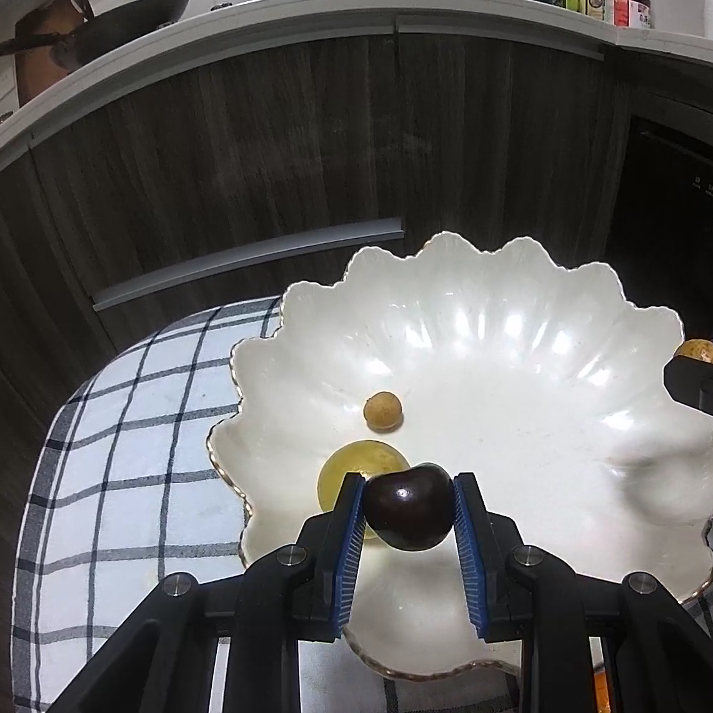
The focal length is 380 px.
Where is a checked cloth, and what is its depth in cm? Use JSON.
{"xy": [132, 462], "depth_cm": 22.3}
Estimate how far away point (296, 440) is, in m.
0.213
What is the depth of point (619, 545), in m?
0.168
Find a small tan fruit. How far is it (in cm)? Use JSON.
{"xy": [382, 410], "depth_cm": 22.7}
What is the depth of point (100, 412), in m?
0.254
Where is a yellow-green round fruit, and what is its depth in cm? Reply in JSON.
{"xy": [351, 462], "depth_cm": 17.1}
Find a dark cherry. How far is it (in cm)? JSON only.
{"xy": [410, 515], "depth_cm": 10.8}
